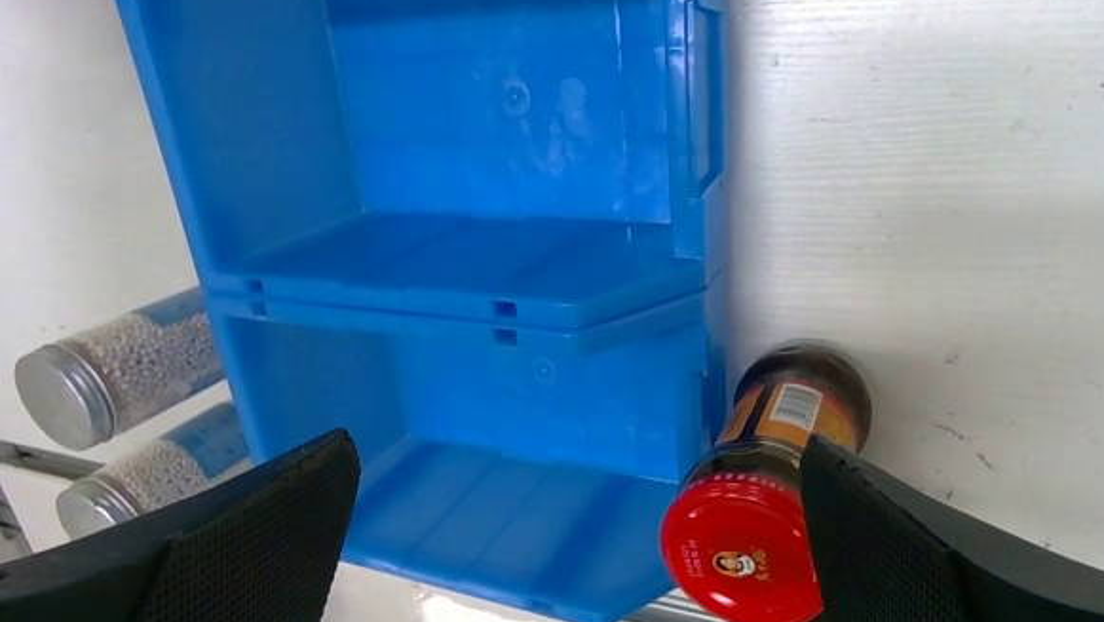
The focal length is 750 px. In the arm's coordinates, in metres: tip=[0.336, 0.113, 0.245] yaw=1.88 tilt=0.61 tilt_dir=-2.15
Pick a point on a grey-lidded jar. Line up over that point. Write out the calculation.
Grey-lidded jar: pixel (95, 383)
Where the gripper would land: (798, 209)
Error right in the image ≈ -0.325 m
Error up in the image ≈ -0.093 m
Image right, in the arm's axes = (cos(yaw), sin(yaw)) = (cos(1.88), sin(1.88)) = (-0.304, 0.953)
Image up, in the arm's axes = (-sin(yaw), cos(yaw)) = (-0.953, -0.304)
Move = error right * image right + error up * image up = -0.325 * (-0.304, 0.953) + (-0.093) * (-0.953, -0.304) = (0.187, -0.281) m
Goal = tip + move = (0.336, 0.113) + (0.187, -0.281) = (0.523, -0.168) m
Distance to move = sqrt(0.187^2 + (-0.281)^2) = 0.338 m
Lined up before the move (within 0.02 m)? 0.338 >= 0.02, so no
